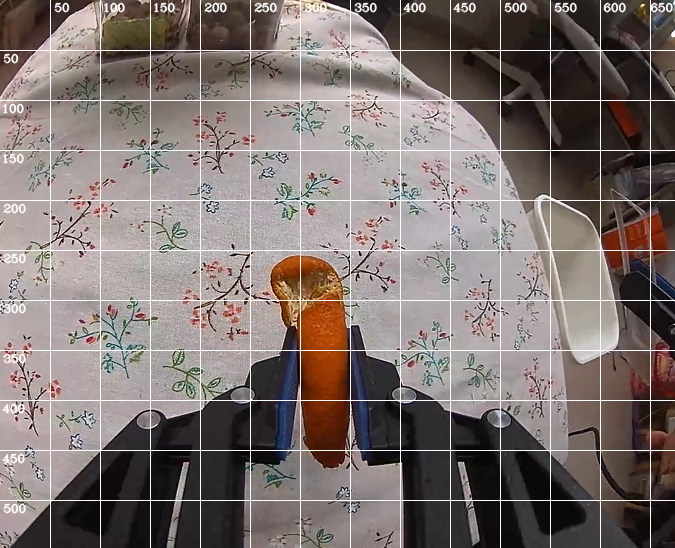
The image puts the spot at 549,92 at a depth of 1.100 meters.
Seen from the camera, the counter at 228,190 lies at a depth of 0.192 meters.
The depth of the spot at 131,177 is 0.168 meters.
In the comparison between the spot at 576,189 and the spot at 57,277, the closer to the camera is the spot at 57,277.
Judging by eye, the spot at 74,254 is 0.140 meters from the camera.
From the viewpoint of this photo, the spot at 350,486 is 0.158 meters away.
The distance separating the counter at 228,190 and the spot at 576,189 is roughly 1.421 meters.
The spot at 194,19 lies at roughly 0.187 meters from the camera.
